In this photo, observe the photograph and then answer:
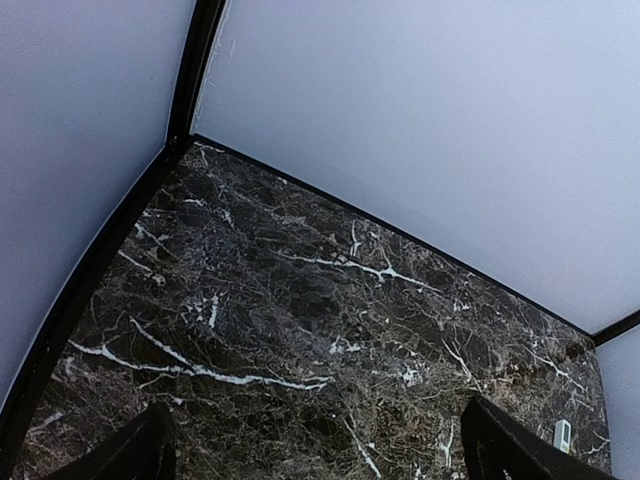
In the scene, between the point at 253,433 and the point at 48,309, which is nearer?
the point at 253,433

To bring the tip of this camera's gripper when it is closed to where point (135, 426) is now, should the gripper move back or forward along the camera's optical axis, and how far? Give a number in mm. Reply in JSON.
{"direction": "back", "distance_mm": 18}

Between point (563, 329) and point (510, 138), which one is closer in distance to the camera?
point (510, 138)

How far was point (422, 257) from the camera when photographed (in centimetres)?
56.5

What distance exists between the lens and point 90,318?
0.297m

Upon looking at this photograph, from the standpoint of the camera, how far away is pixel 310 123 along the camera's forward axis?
485 mm

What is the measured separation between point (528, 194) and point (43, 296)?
2.264ft

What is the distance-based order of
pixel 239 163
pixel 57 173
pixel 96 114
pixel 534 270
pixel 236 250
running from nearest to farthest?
1. pixel 57 173
2. pixel 96 114
3. pixel 236 250
4. pixel 239 163
5. pixel 534 270

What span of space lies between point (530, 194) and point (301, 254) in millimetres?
392

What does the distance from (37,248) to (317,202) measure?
39.3 cm

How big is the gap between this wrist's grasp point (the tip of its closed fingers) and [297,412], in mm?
278

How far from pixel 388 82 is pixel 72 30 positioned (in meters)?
0.372

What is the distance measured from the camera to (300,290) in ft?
1.408

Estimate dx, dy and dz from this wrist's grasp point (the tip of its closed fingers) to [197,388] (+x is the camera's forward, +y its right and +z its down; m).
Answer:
(0.218, -0.117, 0.094)

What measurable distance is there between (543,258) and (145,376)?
2.308 ft

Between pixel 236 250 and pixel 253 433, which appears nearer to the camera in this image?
pixel 253 433

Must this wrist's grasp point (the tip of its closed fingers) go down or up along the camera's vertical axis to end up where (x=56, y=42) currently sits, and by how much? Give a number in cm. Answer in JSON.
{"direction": "up", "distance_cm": 18.9}

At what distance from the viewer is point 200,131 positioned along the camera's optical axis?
52.5 cm

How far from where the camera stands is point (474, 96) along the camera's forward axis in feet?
1.316

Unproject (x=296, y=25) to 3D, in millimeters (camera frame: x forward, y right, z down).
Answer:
(379, -19, -275)

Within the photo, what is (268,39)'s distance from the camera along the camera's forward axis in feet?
1.308

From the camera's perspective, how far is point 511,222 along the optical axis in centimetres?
54.0

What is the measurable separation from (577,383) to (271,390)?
71.7cm

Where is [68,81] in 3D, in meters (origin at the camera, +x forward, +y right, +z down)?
(0.199, -0.188, -0.124)

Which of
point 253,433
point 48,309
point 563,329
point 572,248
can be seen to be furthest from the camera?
point 563,329

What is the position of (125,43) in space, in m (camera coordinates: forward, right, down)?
(0.251, -0.174, -0.185)

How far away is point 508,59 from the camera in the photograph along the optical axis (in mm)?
350
